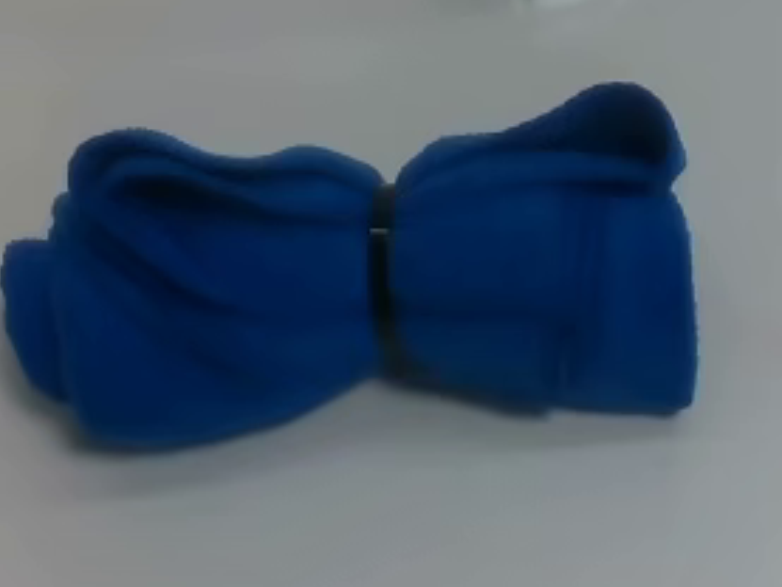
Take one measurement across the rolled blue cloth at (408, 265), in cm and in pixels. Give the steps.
Real size ≈ 16.1 cm
Endpoints: (5, 296), (689, 245)
Apparent size = sqrt((689 - 5)^2 + (296 - 245)^2) = 686 px
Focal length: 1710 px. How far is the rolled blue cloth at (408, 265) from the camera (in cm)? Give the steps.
Depth = focal length * real size / apparent size = 1710 * 16.1 / 686 = 40.1 cm
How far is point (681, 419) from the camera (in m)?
0.431
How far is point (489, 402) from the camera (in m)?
0.433
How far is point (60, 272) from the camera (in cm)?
39.4
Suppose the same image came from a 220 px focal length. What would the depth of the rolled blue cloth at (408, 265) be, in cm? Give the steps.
Depth = focal length * real size / apparent size = 220 * 16.1 / 686 = 5.2 cm
